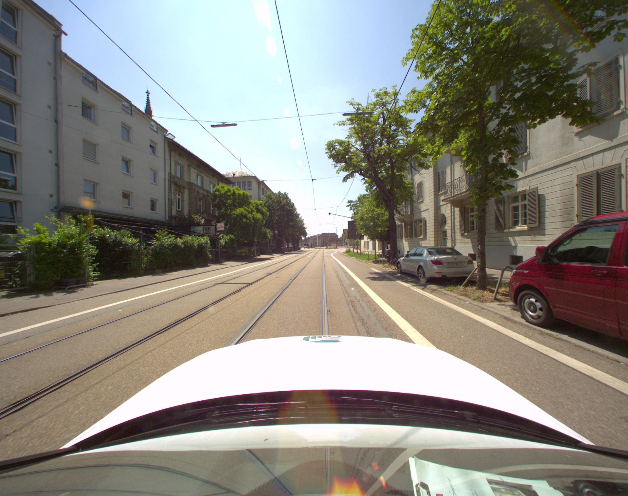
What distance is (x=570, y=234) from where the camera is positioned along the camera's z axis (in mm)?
3758

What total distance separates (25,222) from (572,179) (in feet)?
86.6

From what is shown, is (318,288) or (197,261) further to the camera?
(197,261)

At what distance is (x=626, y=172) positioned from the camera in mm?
6942

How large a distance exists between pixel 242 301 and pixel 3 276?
29.3 ft

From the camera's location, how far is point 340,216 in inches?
1374

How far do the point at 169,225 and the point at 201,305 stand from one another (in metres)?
22.7

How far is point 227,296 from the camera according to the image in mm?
7691

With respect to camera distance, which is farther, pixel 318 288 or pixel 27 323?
pixel 318 288

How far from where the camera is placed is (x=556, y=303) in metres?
3.95

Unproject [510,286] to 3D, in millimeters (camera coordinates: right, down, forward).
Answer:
(4172, 803, 4938)

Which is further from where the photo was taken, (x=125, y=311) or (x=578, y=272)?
(x=125, y=311)

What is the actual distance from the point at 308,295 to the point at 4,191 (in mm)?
17867

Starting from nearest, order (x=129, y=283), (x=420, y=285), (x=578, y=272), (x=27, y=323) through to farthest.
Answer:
(x=578, y=272) → (x=27, y=323) → (x=420, y=285) → (x=129, y=283)

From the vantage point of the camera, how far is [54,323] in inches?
204

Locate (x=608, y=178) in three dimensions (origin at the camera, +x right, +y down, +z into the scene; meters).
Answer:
(9.49, -2.22, 7.40)

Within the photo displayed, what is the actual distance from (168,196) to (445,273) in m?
28.0

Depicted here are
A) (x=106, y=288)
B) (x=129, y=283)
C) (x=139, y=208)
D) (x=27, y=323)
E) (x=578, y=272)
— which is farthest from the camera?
(x=139, y=208)

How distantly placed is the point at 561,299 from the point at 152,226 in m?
28.2

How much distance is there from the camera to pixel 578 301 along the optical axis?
3603 mm

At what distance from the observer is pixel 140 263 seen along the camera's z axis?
14.6m

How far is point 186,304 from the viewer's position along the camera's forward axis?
6632 millimetres

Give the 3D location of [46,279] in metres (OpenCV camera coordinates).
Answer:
(-10.57, 1.23, 9.60)
